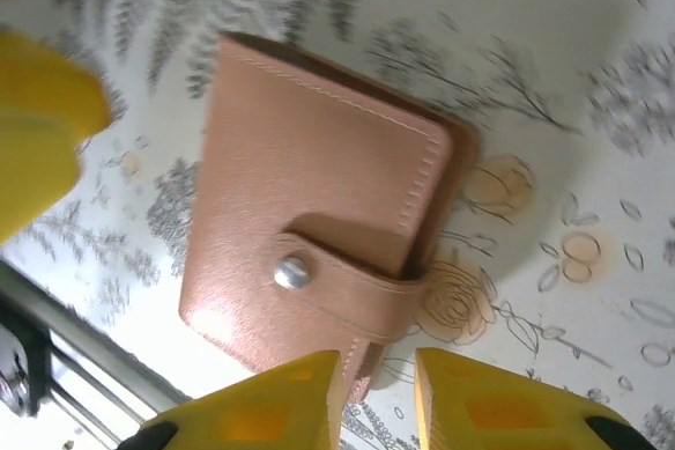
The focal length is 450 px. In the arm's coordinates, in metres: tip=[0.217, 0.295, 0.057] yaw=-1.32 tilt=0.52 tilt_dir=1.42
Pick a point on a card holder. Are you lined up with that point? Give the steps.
Card holder: pixel (329, 178)
Spot straight below the gripper: (450, 284)
Offset right in the image ≈ -0.026 m
Offset up in the image ≈ 0.033 m
Image right, in the arm's axes = (cos(yaw), sin(yaw)) = (cos(-1.32), sin(-1.32)) = (0.248, -0.969)
Image up, in the arm's axes = (-sin(yaw), cos(yaw)) = (0.969, 0.248)
Move = offset right * image right + offset up * image up = -0.026 * (0.248, -0.969) + 0.033 * (0.969, 0.248) = (0.026, 0.033) m
Target = tip + move = (0.217, 0.295) + (0.026, 0.033) = (0.243, 0.328) m
Length of the move = sqrt(0.026^2 + 0.033^2) = 0.042 m
Lined up (within 0.02 m)? 0.042 >= 0.02, so no
